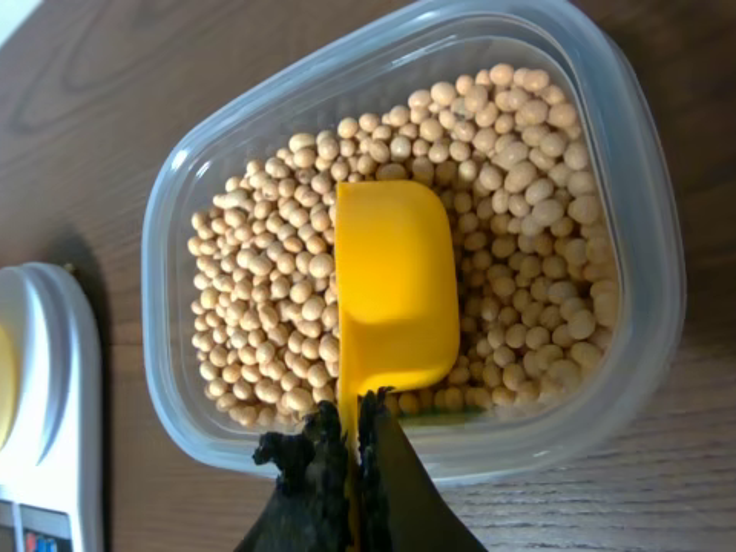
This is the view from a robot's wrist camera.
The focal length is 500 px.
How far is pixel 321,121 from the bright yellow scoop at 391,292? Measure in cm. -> Roughly 6.8 centimetres.
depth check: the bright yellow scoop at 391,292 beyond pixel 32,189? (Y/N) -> N.
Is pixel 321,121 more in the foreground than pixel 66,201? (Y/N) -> Y.
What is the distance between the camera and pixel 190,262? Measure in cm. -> Roughly 18.6 centimetres.
